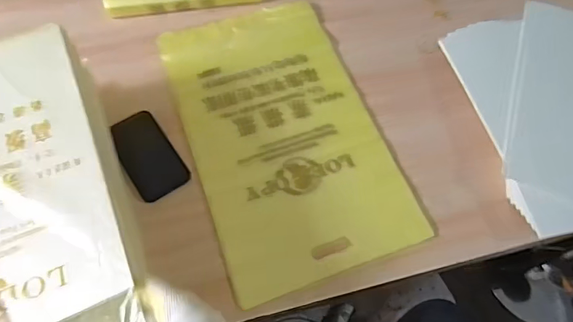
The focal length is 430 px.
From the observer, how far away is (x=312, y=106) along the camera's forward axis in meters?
0.744

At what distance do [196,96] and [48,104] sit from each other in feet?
0.853

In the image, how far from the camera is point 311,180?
2.211 feet

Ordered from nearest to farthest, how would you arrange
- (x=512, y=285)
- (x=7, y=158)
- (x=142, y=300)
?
(x=142, y=300)
(x=7, y=158)
(x=512, y=285)

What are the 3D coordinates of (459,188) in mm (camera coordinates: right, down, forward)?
(270, 42, 671)

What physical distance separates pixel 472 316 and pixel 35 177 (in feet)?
4.854

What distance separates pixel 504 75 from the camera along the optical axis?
0.773m

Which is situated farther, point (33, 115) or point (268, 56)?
point (268, 56)

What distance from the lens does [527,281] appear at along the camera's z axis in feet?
5.513

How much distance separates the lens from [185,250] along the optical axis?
63.0 cm

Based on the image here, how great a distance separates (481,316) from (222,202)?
129.0cm

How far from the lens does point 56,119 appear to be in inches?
20.43

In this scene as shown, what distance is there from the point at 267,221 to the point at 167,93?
0.954ft

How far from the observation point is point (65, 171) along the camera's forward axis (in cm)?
48.4

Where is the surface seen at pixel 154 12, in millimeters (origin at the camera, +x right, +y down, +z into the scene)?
(-252, -285, 830)

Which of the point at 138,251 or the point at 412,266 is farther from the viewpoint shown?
the point at 412,266

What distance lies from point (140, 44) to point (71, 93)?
33.0 cm

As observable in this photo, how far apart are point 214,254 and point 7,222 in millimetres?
263

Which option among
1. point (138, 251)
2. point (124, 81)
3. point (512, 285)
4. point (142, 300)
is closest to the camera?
point (142, 300)

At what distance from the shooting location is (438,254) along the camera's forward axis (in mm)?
633

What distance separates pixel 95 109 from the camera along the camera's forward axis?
639 millimetres

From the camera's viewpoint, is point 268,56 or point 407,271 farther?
point 268,56

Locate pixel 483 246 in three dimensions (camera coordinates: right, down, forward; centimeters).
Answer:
(28.7, 12.4, 62.9)
